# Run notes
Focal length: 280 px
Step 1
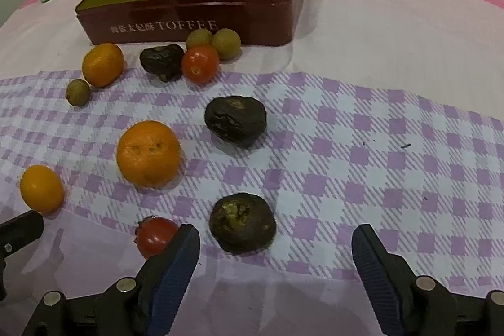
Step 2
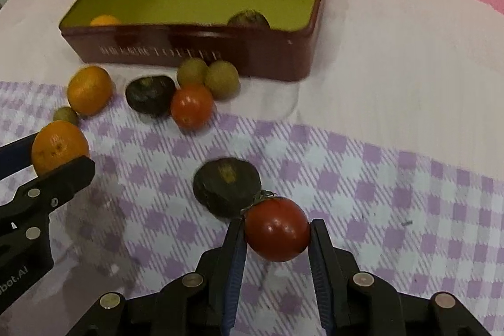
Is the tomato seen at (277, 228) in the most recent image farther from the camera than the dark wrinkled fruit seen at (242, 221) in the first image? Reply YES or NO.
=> NO
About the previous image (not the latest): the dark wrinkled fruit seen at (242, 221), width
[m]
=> 0.035 m
